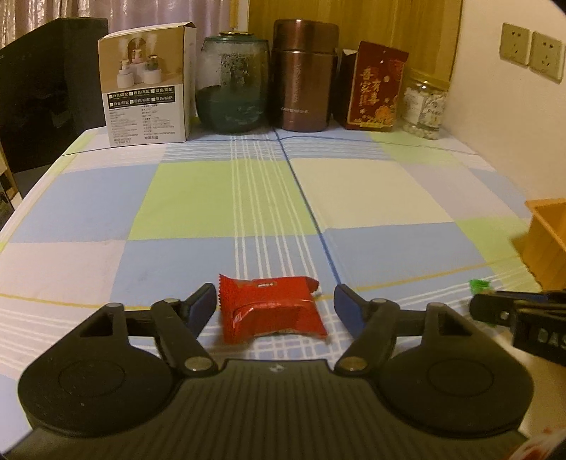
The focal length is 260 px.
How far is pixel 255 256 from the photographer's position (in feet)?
0.696

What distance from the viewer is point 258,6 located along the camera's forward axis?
35.3 cm

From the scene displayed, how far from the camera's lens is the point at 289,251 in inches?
8.70

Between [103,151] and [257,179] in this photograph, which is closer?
[257,179]

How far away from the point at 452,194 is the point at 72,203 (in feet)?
1.616

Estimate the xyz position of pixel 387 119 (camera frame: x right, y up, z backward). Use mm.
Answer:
(216, 200, -447)

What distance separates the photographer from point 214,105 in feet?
1.218

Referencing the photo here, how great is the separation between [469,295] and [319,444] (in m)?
0.220

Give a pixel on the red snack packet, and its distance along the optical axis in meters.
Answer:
[270,310], 0.146 meters

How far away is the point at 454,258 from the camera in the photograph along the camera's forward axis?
21.7 cm

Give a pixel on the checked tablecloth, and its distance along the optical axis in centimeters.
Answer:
(226, 197), 27.2 centimeters

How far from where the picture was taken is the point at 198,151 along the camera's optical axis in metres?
0.350

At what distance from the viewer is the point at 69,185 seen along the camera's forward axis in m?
0.272

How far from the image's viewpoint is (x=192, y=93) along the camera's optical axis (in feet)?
1.188

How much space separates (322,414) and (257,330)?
4.43 inches

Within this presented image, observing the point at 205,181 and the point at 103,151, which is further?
the point at 103,151

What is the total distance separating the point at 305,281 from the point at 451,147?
50.2 cm

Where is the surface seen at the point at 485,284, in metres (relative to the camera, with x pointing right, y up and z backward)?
(0.157, -0.045, -0.147)

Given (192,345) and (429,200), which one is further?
(429,200)
